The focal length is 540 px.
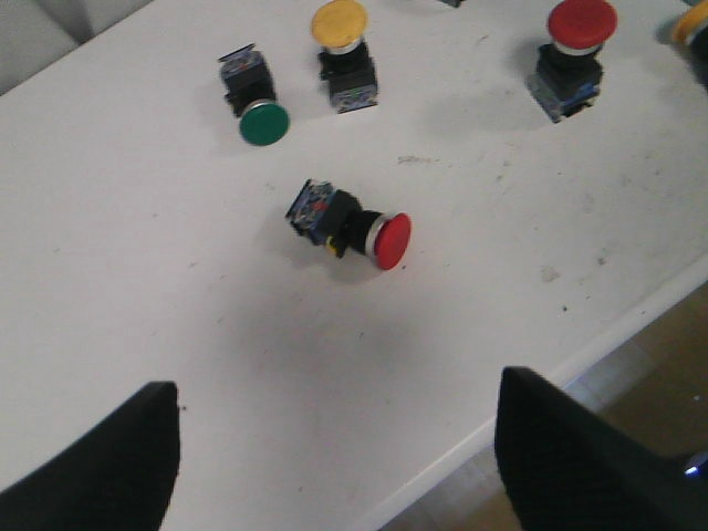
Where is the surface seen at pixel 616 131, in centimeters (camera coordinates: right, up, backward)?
(18.0, 7.6, -37.6)

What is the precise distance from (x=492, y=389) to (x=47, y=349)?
0.994 ft

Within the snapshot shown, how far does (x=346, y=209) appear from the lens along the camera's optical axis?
0.330 m

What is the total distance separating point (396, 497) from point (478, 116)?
10.36 inches

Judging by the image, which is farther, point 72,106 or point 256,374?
point 72,106

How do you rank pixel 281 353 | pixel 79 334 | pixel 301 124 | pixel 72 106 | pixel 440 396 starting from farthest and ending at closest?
pixel 72 106, pixel 301 124, pixel 79 334, pixel 281 353, pixel 440 396

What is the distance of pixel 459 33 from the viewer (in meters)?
0.436

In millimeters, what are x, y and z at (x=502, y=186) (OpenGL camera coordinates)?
(102, 38, -375)

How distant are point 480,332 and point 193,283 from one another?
0.658 feet

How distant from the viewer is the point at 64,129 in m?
0.465

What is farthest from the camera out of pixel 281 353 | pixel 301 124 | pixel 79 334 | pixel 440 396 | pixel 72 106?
pixel 72 106

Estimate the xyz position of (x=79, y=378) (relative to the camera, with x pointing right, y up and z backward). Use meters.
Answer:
(-0.186, -0.093, -0.369)

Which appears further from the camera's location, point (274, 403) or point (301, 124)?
point (301, 124)

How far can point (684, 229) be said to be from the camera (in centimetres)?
34.0

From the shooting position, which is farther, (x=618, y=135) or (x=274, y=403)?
(x=618, y=135)

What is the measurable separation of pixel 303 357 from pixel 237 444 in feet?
0.215

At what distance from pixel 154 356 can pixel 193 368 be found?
3.0 cm

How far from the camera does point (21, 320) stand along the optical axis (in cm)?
39.5

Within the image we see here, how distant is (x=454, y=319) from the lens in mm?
345

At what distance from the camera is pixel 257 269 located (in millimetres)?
381

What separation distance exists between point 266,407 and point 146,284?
0.128 meters

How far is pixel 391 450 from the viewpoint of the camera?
1.058 ft

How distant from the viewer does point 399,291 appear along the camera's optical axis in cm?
35.9
